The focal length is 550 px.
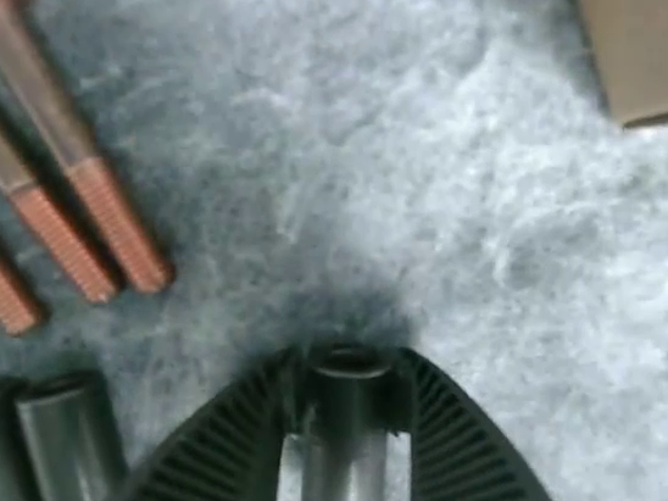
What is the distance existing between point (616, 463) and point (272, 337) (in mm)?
88

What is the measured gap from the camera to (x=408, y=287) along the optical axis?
0.125 m

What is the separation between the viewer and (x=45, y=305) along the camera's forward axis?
0.135 meters

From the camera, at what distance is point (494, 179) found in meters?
0.118

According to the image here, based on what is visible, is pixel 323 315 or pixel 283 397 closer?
pixel 283 397

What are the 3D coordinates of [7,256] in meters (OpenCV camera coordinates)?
(-0.074, 0.001, 0.130)

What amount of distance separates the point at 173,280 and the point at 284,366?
0.121 feet

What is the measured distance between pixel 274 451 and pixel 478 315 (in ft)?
0.179

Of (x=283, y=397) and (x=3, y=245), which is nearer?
(x=283, y=397)

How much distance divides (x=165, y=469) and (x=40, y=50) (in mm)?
88

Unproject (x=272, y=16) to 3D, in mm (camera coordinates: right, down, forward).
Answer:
(-13, -48, 116)

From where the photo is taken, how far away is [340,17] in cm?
11.5

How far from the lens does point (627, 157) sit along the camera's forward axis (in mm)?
114

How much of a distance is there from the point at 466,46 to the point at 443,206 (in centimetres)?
3.3

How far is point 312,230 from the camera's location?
0.125 metres

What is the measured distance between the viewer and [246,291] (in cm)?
13.0

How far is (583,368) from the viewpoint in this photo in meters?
0.125

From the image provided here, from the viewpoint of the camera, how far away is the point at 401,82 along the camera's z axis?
0.381ft

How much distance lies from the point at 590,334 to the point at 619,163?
0.039m

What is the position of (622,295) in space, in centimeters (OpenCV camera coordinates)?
(6.5, 1.0, 12.0)
